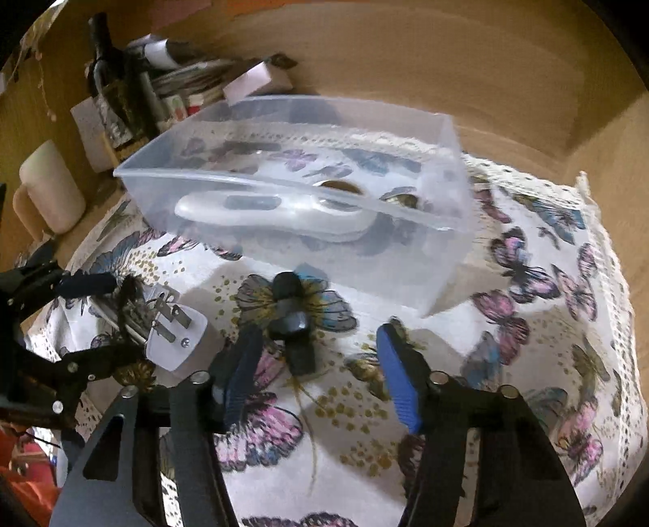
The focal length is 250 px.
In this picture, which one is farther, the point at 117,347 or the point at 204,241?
the point at 204,241

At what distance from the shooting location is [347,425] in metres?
0.108

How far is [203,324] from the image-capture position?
11.8 cm

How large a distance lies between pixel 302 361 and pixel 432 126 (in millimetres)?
221

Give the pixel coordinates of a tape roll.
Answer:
(339, 186)

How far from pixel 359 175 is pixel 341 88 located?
0.168 m

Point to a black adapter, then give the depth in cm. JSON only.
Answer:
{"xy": [290, 320], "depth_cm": 12.1}

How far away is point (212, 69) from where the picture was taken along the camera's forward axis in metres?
0.219

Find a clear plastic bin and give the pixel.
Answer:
[442, 260]

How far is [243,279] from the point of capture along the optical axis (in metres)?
0.164

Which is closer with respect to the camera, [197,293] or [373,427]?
[373,427]

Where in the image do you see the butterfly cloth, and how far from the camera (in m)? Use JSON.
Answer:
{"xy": [526, 324], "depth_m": 0.129}

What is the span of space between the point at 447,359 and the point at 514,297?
0.079 meters

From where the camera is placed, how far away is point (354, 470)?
0.093 metres

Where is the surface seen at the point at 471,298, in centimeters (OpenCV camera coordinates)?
(10.4, 2.0, 14.7)

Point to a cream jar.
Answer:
(51, 199)

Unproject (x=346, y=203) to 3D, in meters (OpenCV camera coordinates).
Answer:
(0.012, -0.027, 0.101)

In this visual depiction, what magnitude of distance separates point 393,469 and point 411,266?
104mm

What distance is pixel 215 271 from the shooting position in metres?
0.170

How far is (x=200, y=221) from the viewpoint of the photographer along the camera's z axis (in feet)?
0.527

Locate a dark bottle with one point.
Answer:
[108,84]

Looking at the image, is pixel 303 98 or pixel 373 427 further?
pixel 303 98

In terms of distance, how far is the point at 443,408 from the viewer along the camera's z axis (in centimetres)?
5.9
